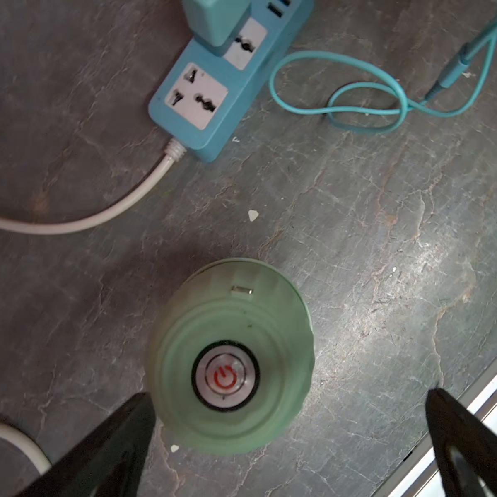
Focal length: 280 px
**Question:** Distance the end effector must still advance to draw level with the power strip at column 210, row 87?
**Answer:** Around 165 mm.

**Question:** Report the horizontal and vertical correction that brings the gripper in line with the power strip at column 210, row 87.
**Answer:** 56 mm to the left and 93 mm up.

